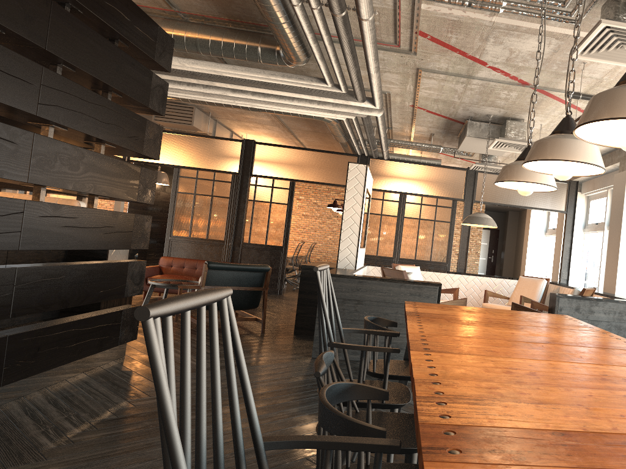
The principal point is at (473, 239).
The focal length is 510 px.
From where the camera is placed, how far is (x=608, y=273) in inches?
315

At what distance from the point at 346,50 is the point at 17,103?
2157 mm

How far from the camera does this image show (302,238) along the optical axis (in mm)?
13548

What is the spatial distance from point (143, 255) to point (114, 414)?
13.0 metres

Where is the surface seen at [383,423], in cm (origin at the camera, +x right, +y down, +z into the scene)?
(-35, 71, 196)

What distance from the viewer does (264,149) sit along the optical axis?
350 inches

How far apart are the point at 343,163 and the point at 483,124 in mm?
3001

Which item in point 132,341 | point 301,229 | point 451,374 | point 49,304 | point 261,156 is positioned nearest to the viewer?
point 451,374

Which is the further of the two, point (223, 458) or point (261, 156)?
point (261, 156)

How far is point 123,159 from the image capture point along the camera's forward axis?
27.7ft

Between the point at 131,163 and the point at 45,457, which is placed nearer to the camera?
the point at 45,457

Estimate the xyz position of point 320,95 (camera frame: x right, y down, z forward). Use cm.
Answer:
(-168, -157, 554)

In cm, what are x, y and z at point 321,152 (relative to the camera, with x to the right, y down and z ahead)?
(-272, -154, 903)

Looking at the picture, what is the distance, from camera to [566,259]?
9.66 meters

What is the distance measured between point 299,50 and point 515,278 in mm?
5354

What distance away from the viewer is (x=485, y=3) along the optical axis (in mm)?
3509

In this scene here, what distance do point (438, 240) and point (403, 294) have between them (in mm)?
5340

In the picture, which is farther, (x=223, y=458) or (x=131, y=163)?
(x=131, y=163)

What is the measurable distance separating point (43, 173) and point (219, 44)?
7.10 feet

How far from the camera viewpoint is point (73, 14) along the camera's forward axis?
11.0 ft

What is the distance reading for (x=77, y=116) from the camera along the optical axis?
325cm

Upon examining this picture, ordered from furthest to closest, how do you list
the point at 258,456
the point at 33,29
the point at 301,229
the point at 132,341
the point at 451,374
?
the point at 301,229
the point at 132,341
the point at 33,29
the point at 451,374
the point at 258,456

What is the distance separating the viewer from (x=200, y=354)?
0.90 meters
